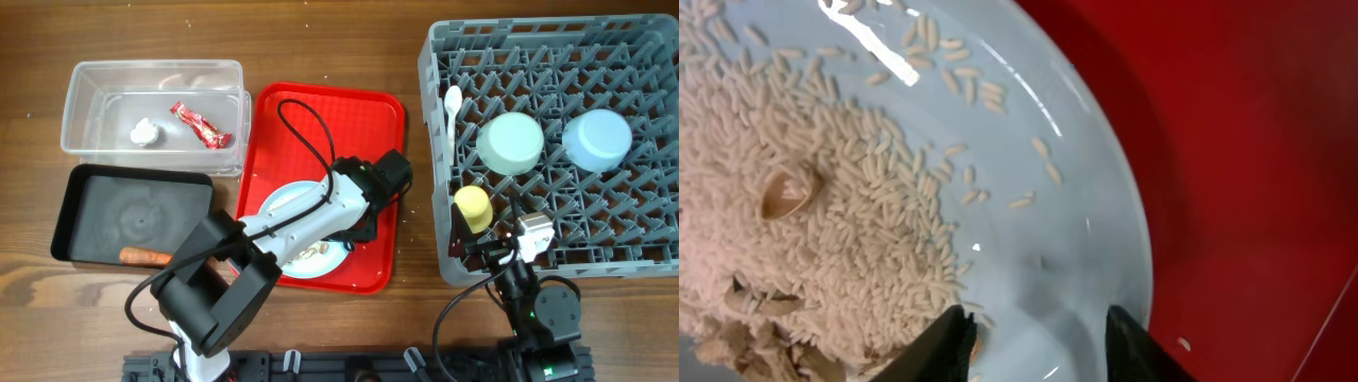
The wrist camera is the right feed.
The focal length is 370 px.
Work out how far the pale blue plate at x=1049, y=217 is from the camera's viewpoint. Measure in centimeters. Its depth is about 10.2 centimetres.
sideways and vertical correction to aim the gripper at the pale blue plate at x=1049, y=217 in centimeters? That's 0.4 centimetres right and 2.2 centimetres up.
